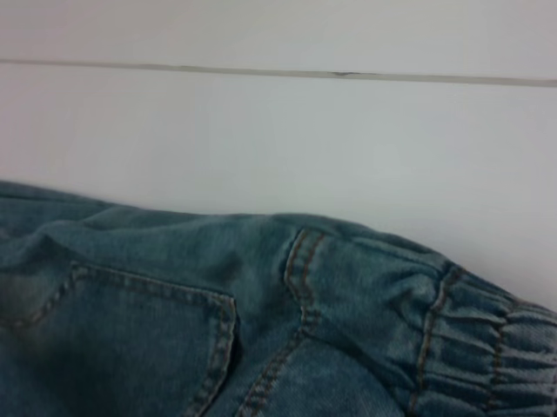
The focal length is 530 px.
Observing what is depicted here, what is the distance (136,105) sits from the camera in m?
0.35

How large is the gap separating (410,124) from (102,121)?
20.1 cm

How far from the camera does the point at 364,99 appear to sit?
0.30 meters

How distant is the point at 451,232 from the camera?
9.83 inches

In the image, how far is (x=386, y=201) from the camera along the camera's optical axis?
0.874 feet

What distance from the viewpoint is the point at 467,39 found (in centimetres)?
30.2

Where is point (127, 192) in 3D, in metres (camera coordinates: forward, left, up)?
(0.316, 0.094, 0.010)

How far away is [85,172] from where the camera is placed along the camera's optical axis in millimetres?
334

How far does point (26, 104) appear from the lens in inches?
15.04

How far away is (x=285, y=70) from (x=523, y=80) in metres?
0.14

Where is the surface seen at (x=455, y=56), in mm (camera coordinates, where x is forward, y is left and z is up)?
(298, -96, 86)

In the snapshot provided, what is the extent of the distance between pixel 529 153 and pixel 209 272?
169 millimetres

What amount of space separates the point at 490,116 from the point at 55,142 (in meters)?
0.27

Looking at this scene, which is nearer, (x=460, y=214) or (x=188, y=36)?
(x=460, y=214)

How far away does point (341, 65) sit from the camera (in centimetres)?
31.8

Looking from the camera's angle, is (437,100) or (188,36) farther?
(188,36)

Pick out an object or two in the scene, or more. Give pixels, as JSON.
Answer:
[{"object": "ruffled waist", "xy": [487, 331]}]
